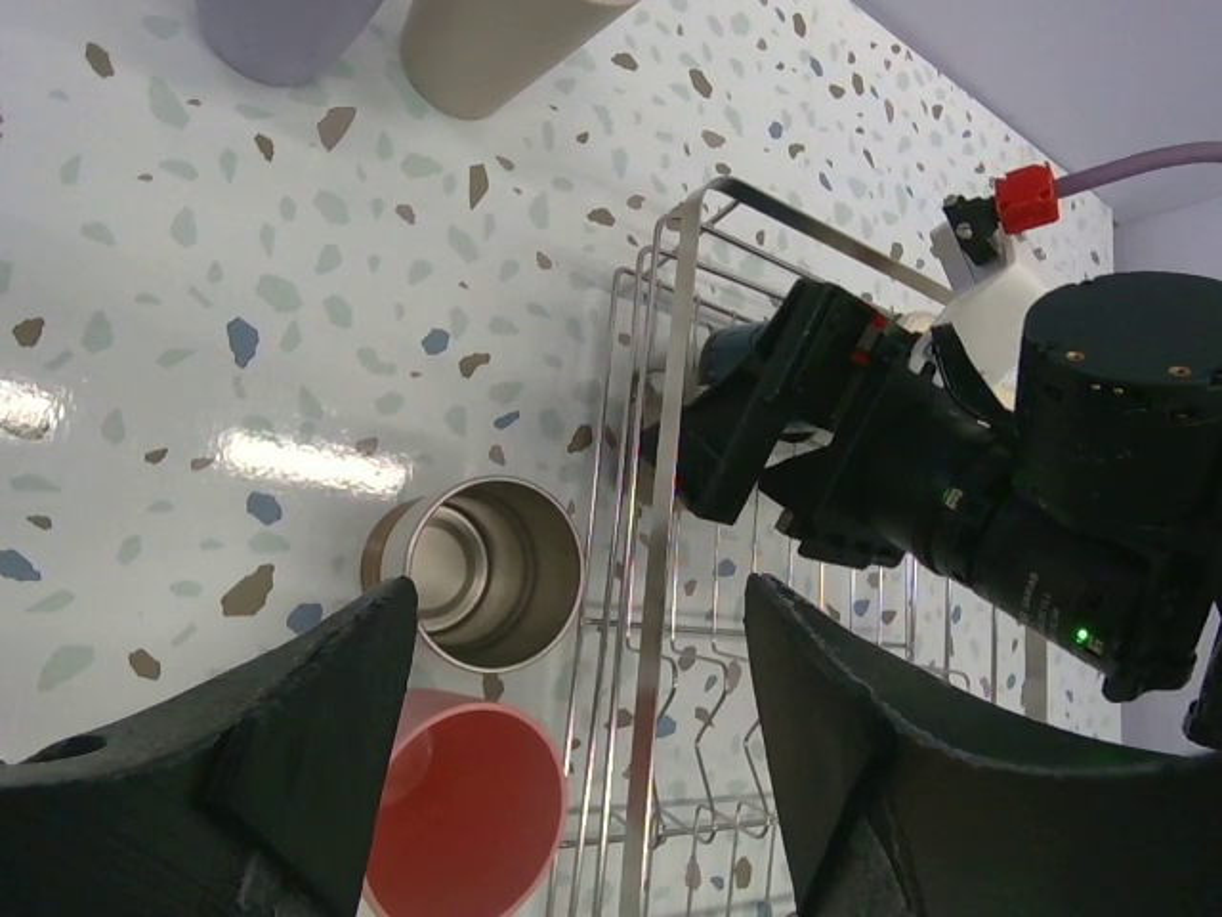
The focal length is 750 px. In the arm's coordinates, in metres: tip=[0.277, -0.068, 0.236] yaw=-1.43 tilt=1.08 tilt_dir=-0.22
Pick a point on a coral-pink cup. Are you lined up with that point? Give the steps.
Coral-pink cup: at (468, 831)
Where the gripper would land if lowered vertically: (325, 573)
Error right in the image: about 0.044 m
Error up in the image: about -0.101 m
Image right, in the arm's axes = (cos(yaw), sin(yaw)) = (cos(-1.43), sin(-1.43)) = (0.140, -0.990)
Image up, in the arm's axes = (-sin(yaw), cos(yaw)) = (0.990, 0.140)
Move = error right * image right + error up * image up = 0.044 * (0.140, -0.990) + (-0.101) * (0.990, 0.140) = (-0.094, -0.058) m
Goal = tip + move = (0.277, -0.068) + (-0.094, -0.058) = (0.183, -0.126) m
Length of the move = sqrt((-0.094)^2 + (-0.058)^2) = 0.110 m
Lined up (within 0.02 m)? 0.110 >= 0.02, so no
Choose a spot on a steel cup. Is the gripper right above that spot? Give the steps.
Steel cup: at (480, 575)
Where the gripper would land if lowered vertically: (325, 573)
Error right in the image: about 0.073 m
Error up in the image: about -0.002 m
Image right, in the arm's axes = (cos(yaw), sin(yaw)) = (cos(-1.43), sin(-1.43)) = (0.140, -0.990)
Image up, in the arm's axes = (-sin(yaw), cos(yaw)) = (0.990, 0.140)
Move = error right * image right + error up * image up = 0.073 * (0.140, -0.990) + (-0.002) * (0.990, 0.140) = (0.008, -0.073) m
Goal = tip + move = (0.277, -0.068) + (0.008, -0.073) = (0.285, -0.141) m
Length of the move = sqrt(0.008^2 + (-0.073)^2) = 0.073 m
Lined up (within 0.02 m)? 0.073 >= 0.02, so no
